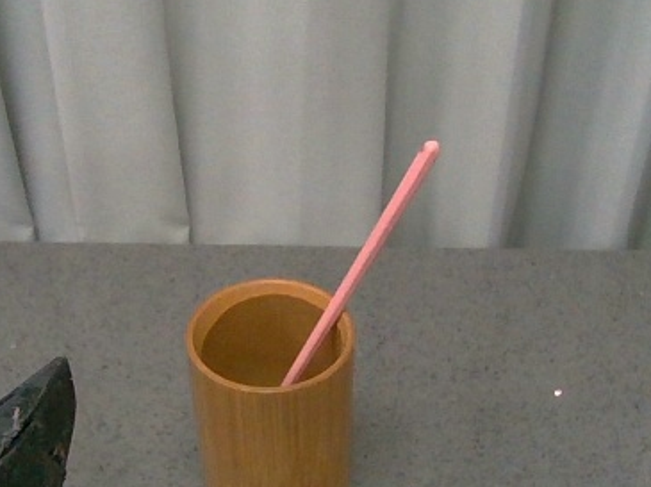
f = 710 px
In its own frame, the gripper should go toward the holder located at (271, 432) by 18mm left and 179mm down.
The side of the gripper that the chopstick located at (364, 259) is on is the right.
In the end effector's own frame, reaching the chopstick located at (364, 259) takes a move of 26mm right, 118mm down and 209mm forward.
